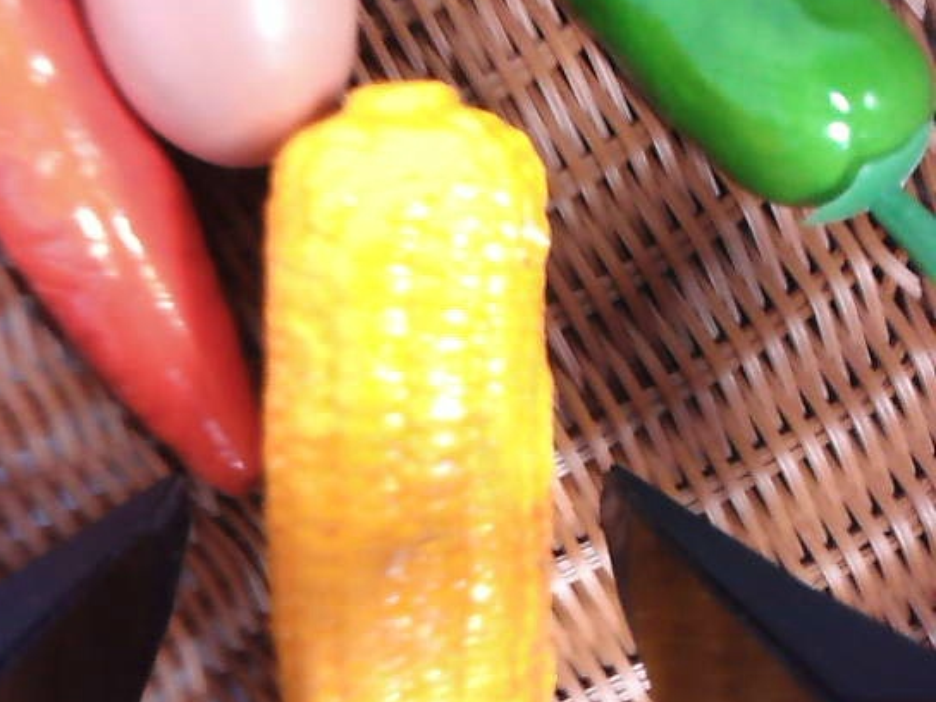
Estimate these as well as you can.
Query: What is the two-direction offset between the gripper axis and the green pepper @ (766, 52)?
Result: Aligning the claw with the green pepper @ (766, 52) in gripper coordinates takes 5.2 centimetres to the right and 6.5 centimetres up.
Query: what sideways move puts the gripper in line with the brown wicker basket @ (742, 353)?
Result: 6.4 centimetres to the right, approximately.
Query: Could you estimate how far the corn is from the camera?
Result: Roughly 10.7 centimetres from the viewpoint.
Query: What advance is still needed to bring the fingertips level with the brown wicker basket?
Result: 3.0 centimetres from the fingertips.
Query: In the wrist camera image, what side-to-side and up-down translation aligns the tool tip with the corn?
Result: 0.1 centimetres to the right and 1.8 centimetres up in the gripper frame.
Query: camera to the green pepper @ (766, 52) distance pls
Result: I'd say 11.3 centimetres.
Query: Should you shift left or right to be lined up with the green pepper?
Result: It's right for the green pepper.
